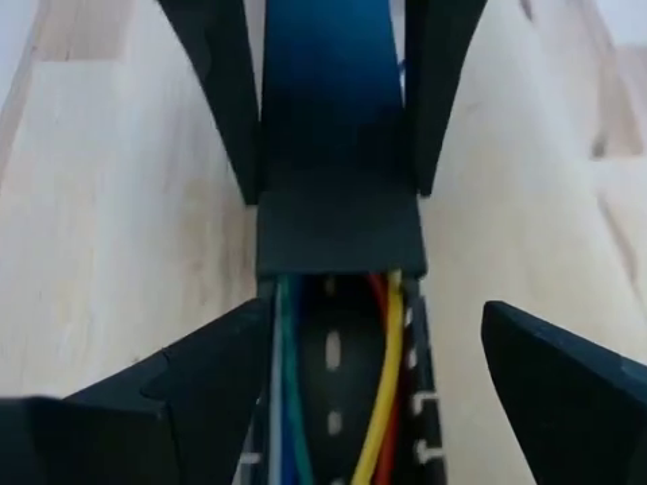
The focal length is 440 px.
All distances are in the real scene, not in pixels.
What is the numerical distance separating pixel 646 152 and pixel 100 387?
242 mm

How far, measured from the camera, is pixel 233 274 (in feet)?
0.59

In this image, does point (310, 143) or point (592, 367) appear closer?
point (592, 367)

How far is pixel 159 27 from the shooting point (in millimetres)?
240

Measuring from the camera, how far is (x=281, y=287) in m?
0.13

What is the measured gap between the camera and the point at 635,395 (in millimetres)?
59

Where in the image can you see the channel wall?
(267, 336)

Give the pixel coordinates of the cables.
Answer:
[382,394]

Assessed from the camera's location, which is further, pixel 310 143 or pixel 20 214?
pixel 20 214

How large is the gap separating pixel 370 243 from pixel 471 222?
3.09 inches

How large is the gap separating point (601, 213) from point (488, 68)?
3.70 inches

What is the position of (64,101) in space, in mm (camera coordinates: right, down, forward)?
(-128, -69, 218)

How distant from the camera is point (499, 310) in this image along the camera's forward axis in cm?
9.9

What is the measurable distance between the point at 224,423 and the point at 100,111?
0.630 ft

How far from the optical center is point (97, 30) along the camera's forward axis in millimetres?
239

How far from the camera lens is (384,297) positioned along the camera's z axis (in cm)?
14.0

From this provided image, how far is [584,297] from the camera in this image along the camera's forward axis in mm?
175

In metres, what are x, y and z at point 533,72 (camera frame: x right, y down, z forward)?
(0.110, -0.089, 0.224)

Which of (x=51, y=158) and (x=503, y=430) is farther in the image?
(x=51, y=158)
